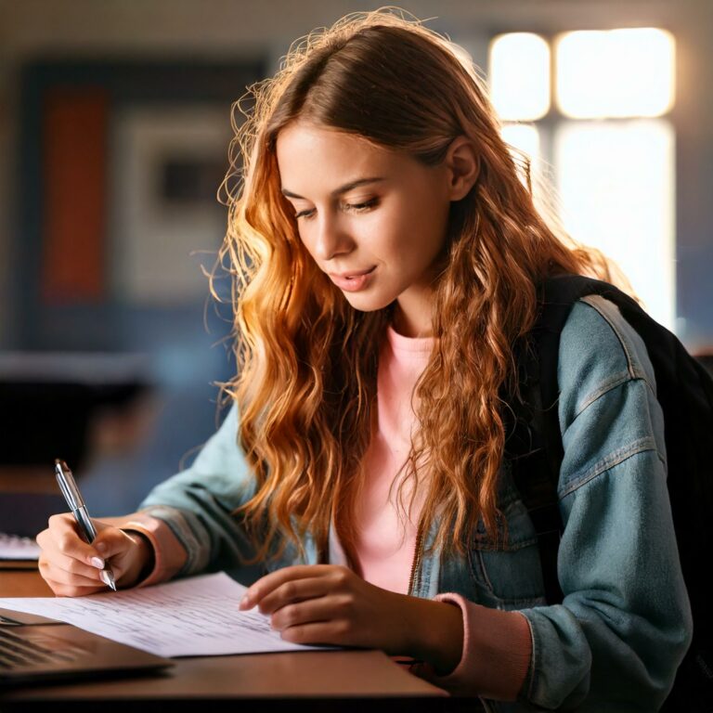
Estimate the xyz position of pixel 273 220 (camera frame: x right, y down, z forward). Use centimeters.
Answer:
(-10, -17, 127)

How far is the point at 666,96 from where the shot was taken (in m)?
5.44

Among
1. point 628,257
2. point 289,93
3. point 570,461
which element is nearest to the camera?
point 570,461

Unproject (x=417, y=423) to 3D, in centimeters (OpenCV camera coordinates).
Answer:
(7, 8, 118)

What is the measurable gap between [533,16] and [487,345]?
4.86 meters

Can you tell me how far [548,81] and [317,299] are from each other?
15.1ft

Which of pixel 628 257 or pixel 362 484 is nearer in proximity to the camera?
pixel 362 484

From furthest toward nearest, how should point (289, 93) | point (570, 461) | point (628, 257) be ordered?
point (628, 257) → point (289, 93) → point (570, 461)

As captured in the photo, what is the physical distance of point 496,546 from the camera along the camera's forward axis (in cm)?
102

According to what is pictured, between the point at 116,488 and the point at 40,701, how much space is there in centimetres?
475

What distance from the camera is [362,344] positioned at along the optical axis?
4.21ft

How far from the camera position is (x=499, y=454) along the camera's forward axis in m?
1.03

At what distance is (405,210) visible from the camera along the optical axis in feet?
3.60

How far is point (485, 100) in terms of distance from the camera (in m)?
1.21

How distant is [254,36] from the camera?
18.9 feet

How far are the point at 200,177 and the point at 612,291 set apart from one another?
4865mm

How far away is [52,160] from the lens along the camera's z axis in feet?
19.2

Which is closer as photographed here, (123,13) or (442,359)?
(442,359)

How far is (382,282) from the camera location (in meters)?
1.12

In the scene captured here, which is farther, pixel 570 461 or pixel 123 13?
pixel 123 13

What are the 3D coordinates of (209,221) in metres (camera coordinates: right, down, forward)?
(-0.83, -0.76, 5.72)

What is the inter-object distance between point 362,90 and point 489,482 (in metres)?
0.44

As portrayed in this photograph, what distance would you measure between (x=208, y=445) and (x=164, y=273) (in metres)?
4.51
